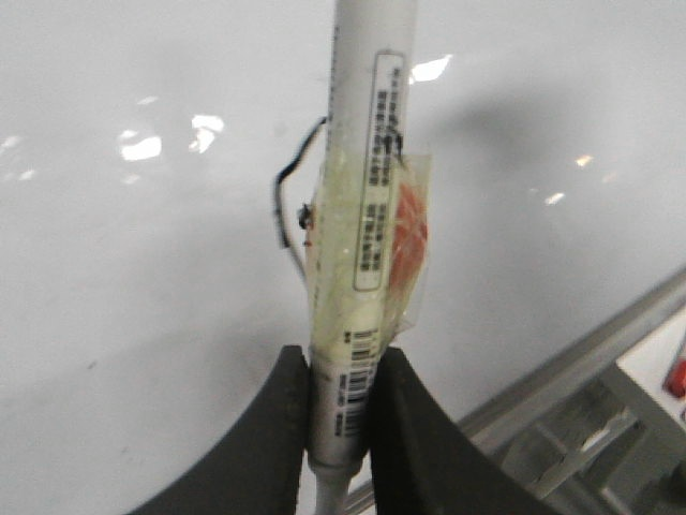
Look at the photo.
What distance is the surface at (295, 312) from the camera at, in centimeters?
Answer: 17.9 cm
Estimate the extra distance from the camera to the surface at (615, 220) compared with the surface at (353, 194). (Unit: centimeters)
Answer: 16.8 cm
need distance the surface at (234, 141) to the surface at (233, 57)
(Unit: centimeters)
Answer: 2.6 cm
Is the surface at (233, 57) or is the surface at (626, 146) the farther one from the camera?
Answer: The surface at (626, 146)
Tell me how far into the scene the surface at (400, 57) sits, measured from the camera. (Unit: centimeters)
Answer: 9.3 cm
What's the depth to the surface at (234, 141), in centimeters?
Answer: 16.6 cm
Roughly how far is the surface at (295, 312) from the surface at (353, 194) in the actual scene, in centimeters?
Answer: 8.9 cm
